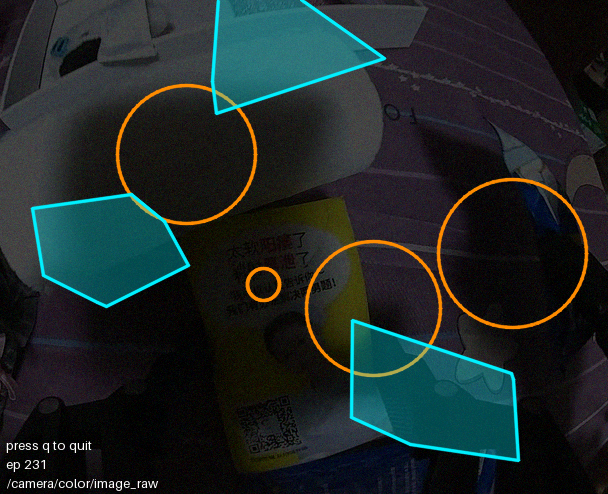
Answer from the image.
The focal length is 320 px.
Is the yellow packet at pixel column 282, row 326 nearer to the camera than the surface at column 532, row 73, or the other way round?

The yellow packet at pixel column 282, row 326

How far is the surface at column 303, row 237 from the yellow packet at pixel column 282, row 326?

35mm

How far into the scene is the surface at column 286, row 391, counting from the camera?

110mm

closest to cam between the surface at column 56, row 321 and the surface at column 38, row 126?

The surface at column 38, row 126

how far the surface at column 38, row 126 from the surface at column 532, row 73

408mm

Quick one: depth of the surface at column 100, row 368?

117mm

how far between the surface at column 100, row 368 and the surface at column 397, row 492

153mm

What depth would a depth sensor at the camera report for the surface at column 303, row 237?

121mm

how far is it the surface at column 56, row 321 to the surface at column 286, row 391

116mm

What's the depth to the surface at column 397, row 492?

114mm

